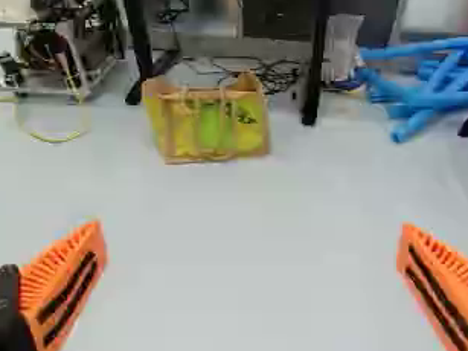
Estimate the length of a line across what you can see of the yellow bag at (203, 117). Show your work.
True size: about 46.8 cm
Edges: (151, 120), (267, 114)
Size in the image = sqrt((267 - 151)^2 + (120 - 114)^2) = 116 px
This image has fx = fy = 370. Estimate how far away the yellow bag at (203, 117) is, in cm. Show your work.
Distance from the camera = focal length * true size / size in the image = 370 * 46.8 / 116 = 149.3 cm
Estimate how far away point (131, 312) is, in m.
1.041
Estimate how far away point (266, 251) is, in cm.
119.2
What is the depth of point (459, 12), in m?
1.876
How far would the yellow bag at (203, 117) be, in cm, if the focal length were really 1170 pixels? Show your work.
Distance from the camera = focal length * true size / size in the image = 1170 * 46.8 / 116 = 472.0 cm
